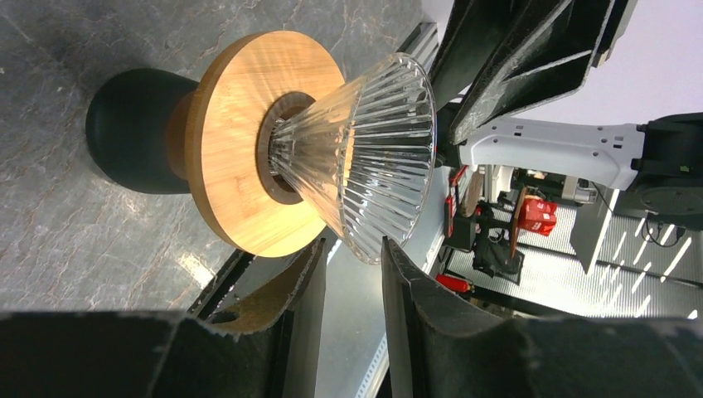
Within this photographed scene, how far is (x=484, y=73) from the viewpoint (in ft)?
0.566

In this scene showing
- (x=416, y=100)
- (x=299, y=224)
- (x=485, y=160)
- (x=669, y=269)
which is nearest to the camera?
(x=416, y=100)

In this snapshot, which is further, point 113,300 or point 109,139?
point 113,300

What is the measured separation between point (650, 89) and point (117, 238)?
0.811 m

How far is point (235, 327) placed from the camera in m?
0.064

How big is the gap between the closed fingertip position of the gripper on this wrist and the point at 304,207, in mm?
69

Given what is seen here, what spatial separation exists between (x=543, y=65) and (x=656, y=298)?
5236mm

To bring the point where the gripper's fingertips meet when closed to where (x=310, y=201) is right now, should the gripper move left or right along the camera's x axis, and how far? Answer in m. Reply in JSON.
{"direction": "left", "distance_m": 0.020}

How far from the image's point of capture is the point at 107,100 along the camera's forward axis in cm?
22.7

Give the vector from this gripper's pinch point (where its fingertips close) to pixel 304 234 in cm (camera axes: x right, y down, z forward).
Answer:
(-3.0, 0.2, 6.6)

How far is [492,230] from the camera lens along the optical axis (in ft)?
13.073

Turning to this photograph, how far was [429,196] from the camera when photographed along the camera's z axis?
868 mm

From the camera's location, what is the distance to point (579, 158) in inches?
16.00

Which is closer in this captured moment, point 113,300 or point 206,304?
point 113,300

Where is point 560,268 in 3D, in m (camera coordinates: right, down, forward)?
(2.331, 0.784, 4.072)

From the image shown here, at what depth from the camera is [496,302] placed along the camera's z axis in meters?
4.186

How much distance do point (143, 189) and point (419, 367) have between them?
0.880 feet

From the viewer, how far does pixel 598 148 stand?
0.398m

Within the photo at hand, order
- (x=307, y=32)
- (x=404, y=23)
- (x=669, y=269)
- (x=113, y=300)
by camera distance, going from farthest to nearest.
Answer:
(x=669, y=269)
(x=404, y=23)
(x=307, y=32)
(x=113, y=300)

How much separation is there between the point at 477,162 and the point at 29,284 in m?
0.457

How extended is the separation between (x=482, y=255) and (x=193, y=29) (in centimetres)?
405.2

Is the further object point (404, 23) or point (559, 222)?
point (559, 222)

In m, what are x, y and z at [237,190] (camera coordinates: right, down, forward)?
(-0.055, -0.004, 0.165)

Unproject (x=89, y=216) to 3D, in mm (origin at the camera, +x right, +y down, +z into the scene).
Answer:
(-183, 12, 243)

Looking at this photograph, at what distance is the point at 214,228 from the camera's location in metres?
0.167

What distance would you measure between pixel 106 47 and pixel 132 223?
0.123 m

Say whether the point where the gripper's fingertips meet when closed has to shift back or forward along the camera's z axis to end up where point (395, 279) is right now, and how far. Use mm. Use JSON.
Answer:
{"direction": "back", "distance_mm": 52}
